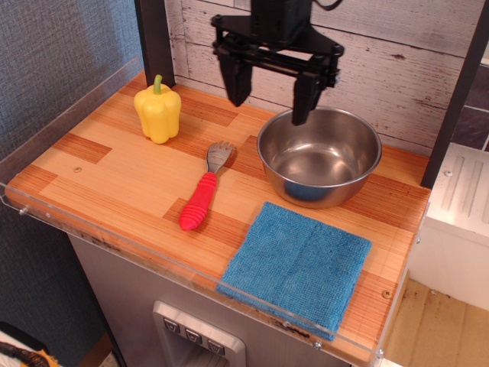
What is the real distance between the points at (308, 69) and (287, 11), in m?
0.042
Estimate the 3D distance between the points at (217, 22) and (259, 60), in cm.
4.1
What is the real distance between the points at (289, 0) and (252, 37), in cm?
4.0
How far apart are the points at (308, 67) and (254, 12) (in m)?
0.053
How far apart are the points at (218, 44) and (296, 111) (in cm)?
7.9
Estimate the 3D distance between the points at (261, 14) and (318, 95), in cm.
8.1
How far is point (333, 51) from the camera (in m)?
0.314
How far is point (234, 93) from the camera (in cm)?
37.4
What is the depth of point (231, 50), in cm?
34.6
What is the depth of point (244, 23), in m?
0.342
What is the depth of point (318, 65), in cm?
32.5
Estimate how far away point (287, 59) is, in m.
0.341
